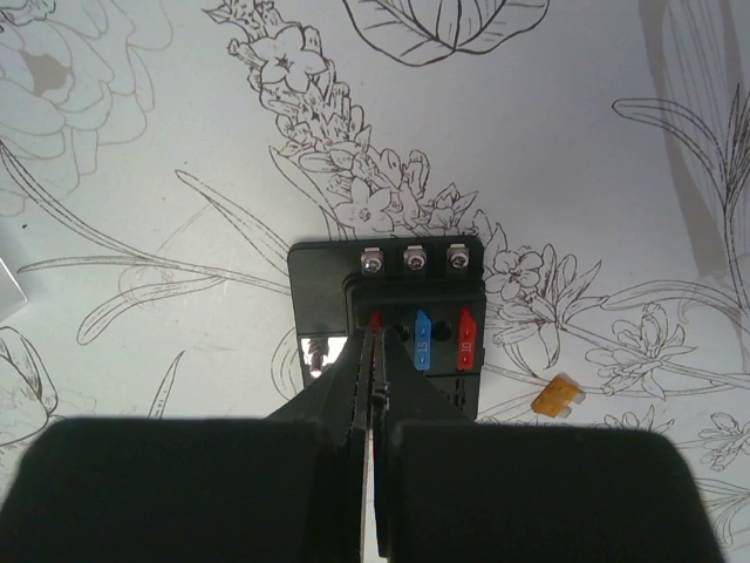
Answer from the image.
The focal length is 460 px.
If the end effector travels 35 mm straight along where it's pointed, does it stop short of the fuse box at (404, 293)?

nope

If the end effector travels 20 mm straight along where it's pointed, does it stop short of the orange loose fuse at (557, 399)?

nope

To get my fingers lined up with the orange loose fuse at (557, 399), which way and how far do I move sideways? No need to be exact.

right by 83 mm

Check whether the blue fuse at (423, 334) sits less than 51 mm away from the jaw tips.

yep

Relative to my fingertips, how far to the side is the fuse box at (404, 293)? No need to be exact.

right by 15 mm

